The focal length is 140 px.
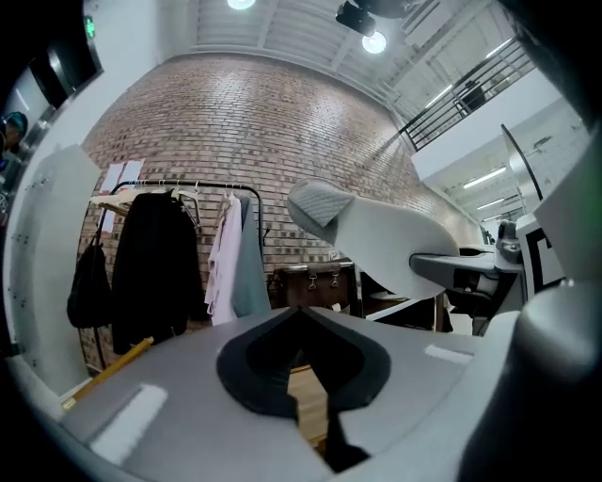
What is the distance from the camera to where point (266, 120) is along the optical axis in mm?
1237

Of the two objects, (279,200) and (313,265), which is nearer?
(313,265)

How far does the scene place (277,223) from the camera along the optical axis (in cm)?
103.3

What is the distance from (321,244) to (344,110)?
243.7 cm

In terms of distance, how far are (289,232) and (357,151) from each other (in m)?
1.515

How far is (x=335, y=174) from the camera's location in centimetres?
136.6

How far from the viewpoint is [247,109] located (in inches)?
47.09

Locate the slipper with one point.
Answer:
(376, 231)

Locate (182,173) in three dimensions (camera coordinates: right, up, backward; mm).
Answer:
(-905, 495, -850)

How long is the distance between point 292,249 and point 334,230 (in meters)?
0.797

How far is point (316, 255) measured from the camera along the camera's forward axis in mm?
1083

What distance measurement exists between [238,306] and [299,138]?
5.164 feet

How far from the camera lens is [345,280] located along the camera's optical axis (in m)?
0.628

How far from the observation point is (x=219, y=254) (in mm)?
480

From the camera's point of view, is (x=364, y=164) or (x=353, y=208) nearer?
(x=353, y=208)

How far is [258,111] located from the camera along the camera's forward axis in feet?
4.048

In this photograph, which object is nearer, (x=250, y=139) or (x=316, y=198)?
(x=316, y=198)

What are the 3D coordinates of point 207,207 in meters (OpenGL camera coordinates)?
(-0.648, 0.211, -0.872)
